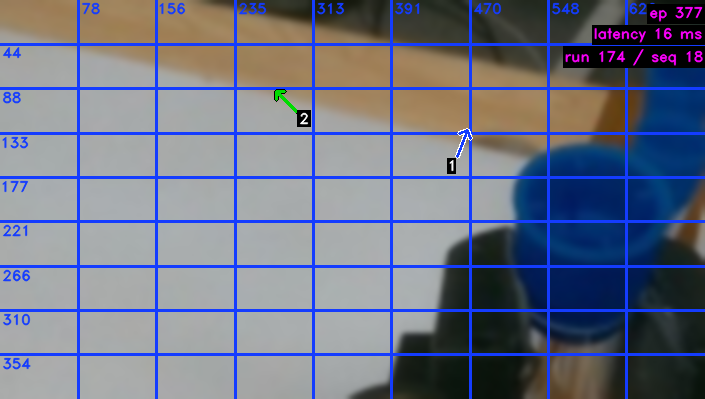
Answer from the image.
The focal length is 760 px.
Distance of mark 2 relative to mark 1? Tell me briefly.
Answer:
111 millimetres
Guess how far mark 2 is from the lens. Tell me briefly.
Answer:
Looks like 434 millimetres.
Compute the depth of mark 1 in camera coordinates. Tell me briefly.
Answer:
Estimated at 390 millimetres.
